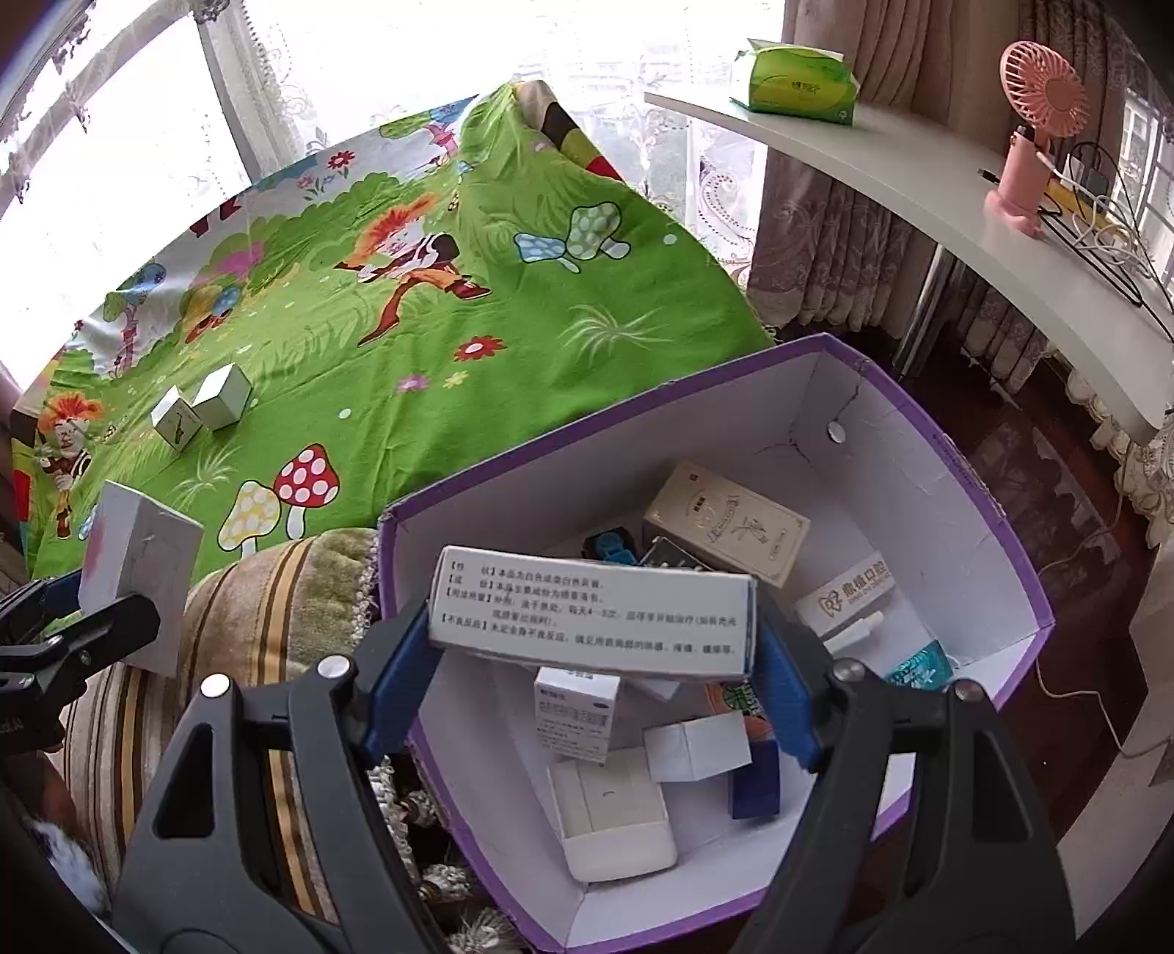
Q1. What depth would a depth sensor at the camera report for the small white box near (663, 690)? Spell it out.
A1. Nine inches

